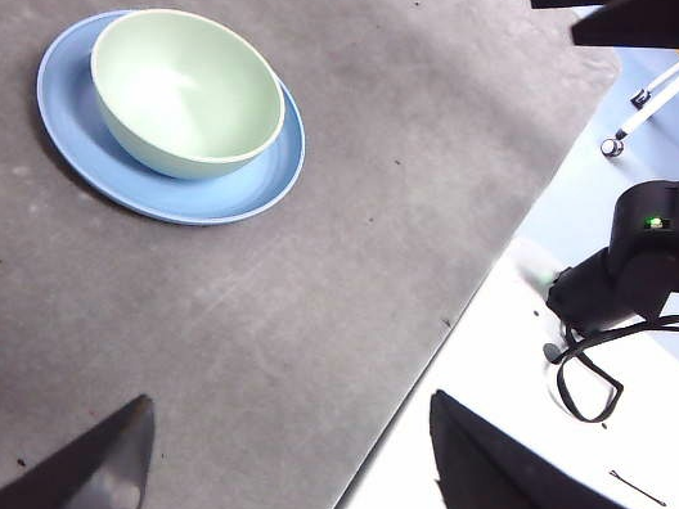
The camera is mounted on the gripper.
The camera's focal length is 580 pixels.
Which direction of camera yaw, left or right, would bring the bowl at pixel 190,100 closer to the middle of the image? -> Left.
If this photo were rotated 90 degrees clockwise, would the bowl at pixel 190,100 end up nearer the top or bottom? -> Top.
